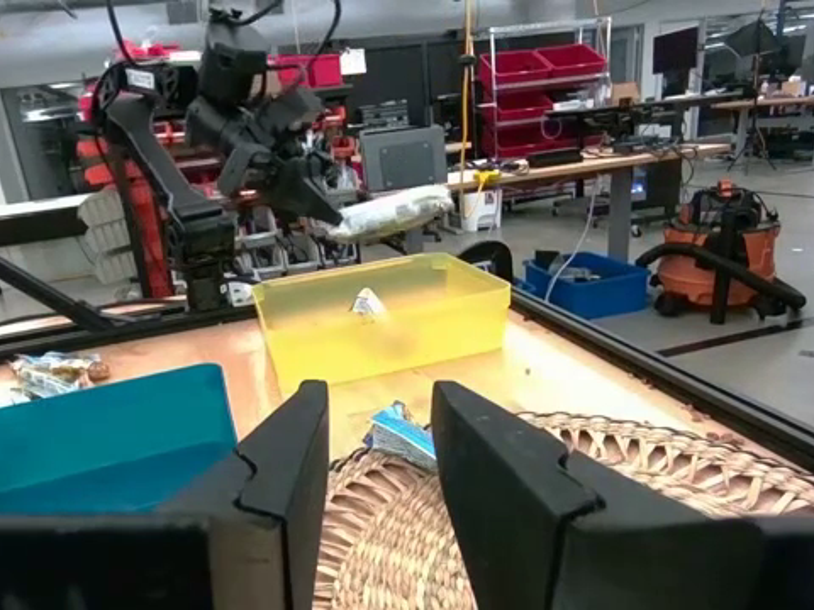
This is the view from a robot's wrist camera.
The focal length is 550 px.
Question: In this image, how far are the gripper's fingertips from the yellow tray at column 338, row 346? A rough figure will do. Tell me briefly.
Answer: About 42 centimeters.

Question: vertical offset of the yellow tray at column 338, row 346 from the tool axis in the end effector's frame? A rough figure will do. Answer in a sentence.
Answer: Go 16 centimeters down.

